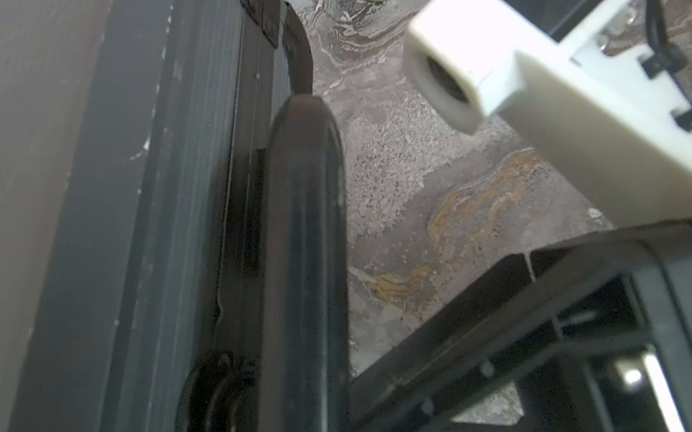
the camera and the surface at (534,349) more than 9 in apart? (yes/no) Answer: no
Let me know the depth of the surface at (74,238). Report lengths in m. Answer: ~0.080 m
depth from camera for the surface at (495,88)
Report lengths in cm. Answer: ~11.8 cm
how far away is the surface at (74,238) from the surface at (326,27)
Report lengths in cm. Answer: ~25.8 cm
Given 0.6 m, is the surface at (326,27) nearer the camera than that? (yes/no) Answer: yes
